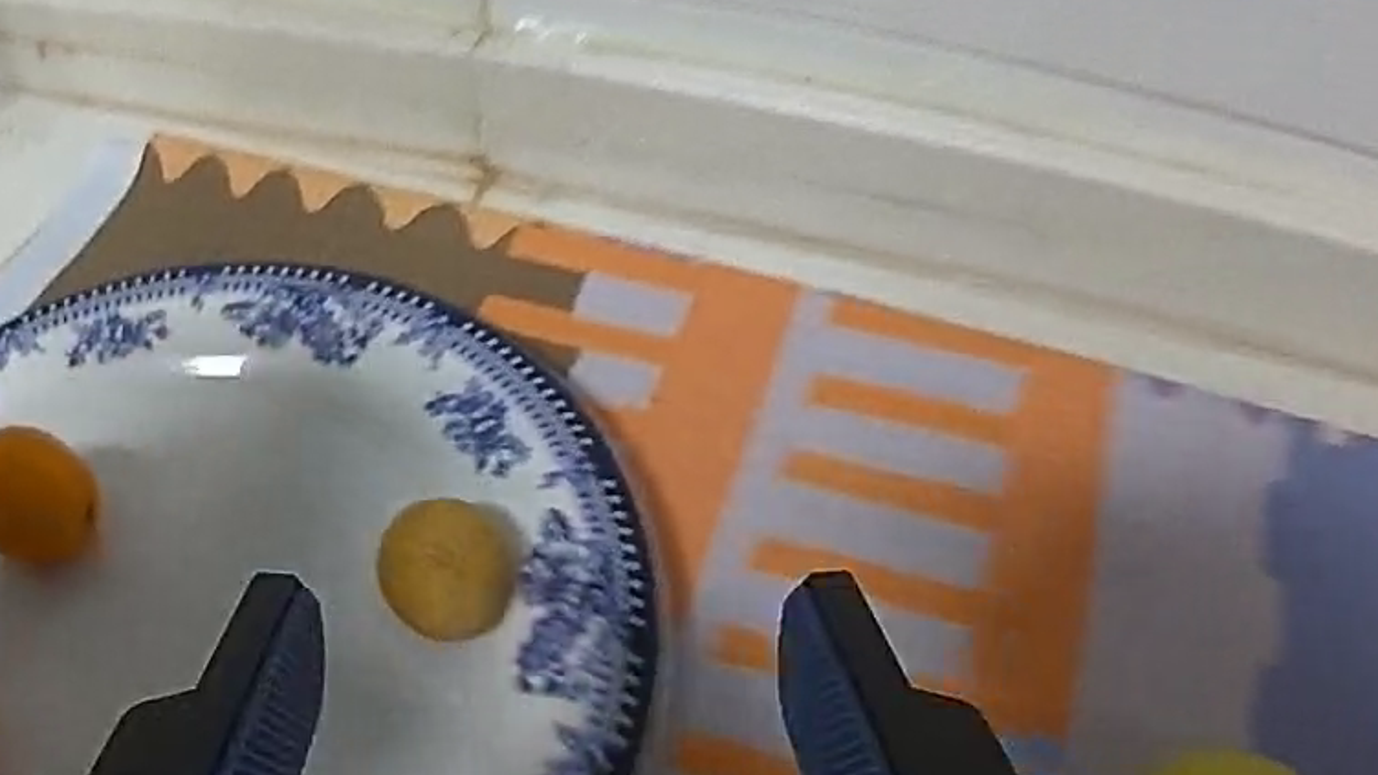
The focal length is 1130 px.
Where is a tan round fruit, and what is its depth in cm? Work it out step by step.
Location: (446, 552)
Edge pixels: (448, 499), (448, 640)
Apparent size = 640 - 499 = 141 px
True size ~ 2.9 cm
Depth = focal length * true size / apparent size = 1130 * 2.9 / 141 = 23.2 cm
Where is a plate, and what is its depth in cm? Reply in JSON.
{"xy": [253, 420], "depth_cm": 27.2}
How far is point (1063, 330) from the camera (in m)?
0.282
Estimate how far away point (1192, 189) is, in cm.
26.0
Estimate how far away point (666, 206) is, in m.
0.326
